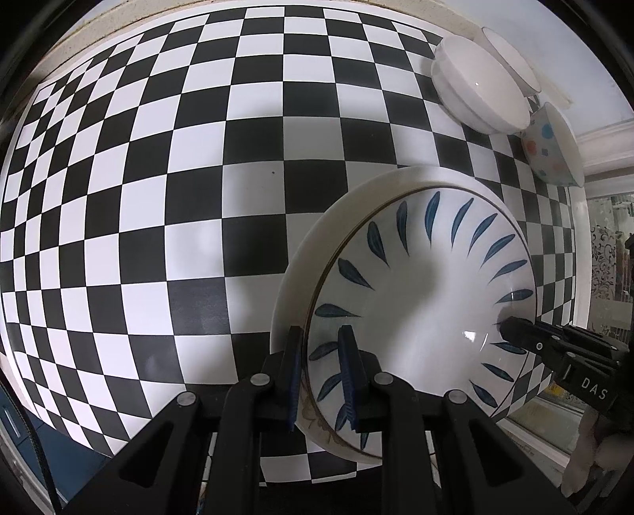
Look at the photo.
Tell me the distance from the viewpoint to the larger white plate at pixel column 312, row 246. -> 0.12 m
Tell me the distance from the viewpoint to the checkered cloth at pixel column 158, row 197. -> 0.14 m
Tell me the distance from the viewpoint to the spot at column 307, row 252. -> 0.12 m
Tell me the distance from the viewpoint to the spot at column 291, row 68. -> 0.15 m
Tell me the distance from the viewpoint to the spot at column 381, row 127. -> 0.17 m
